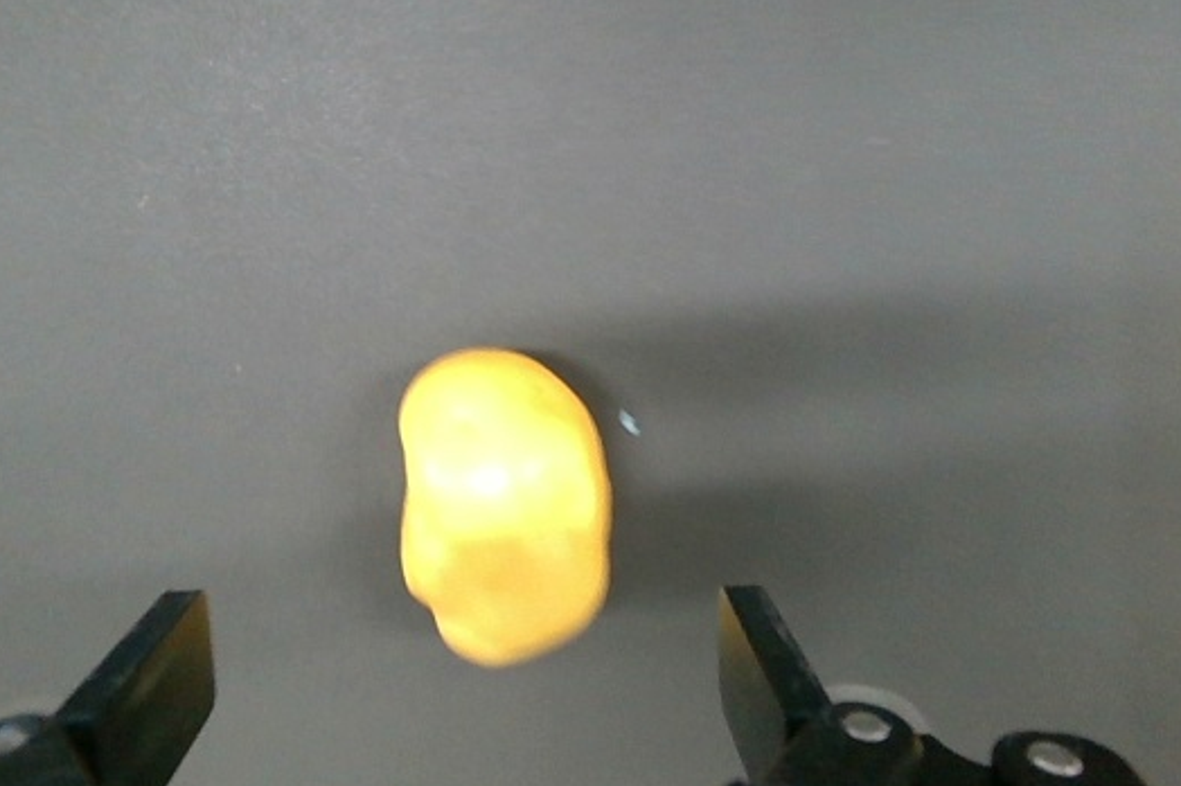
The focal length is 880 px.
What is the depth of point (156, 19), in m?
0.274
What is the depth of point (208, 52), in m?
0.275
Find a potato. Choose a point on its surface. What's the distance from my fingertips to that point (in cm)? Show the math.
Where the fingertips would meet: pixel (468, 646), depth ~ 16.4 cm
Potato: pixel (503, 507), depth ~ 23.9 cm
Ahead = object depth - fingertip depth = 23.9 - 16.4 = 7.5 cm
Right of the fingertips ~ 0.5 cm
Down from the fingertips ~ -1.0 cm
Total distance = sqrt(ahead**2 + right**2 + down**2) = sqrt(7.5**2 + 0.5**2 + (-1.0)**2) = 7.6 cm
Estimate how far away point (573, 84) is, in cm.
27.4
